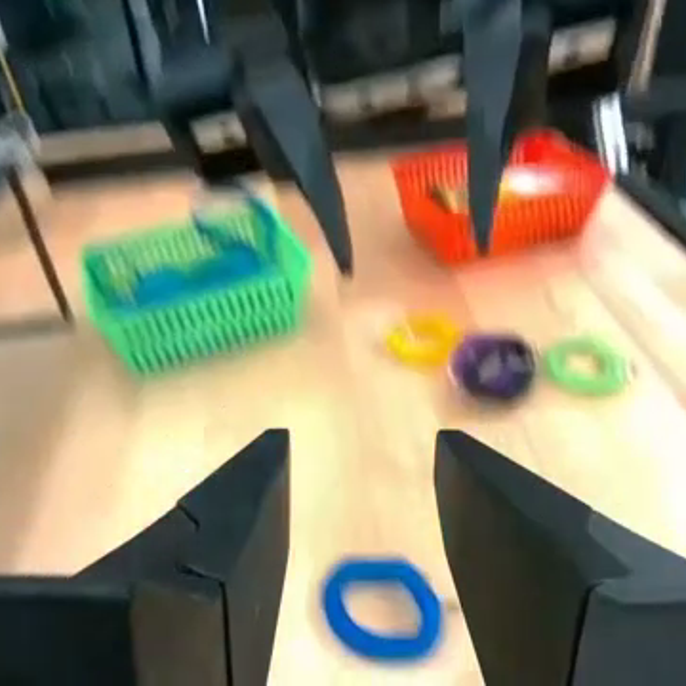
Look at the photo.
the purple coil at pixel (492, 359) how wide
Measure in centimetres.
5.2 cm.
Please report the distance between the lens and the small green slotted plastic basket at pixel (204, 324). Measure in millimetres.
444 mm.
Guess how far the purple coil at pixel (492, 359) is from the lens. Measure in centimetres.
40.9 cm.
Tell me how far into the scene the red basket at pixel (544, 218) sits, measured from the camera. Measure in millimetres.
525 mm.
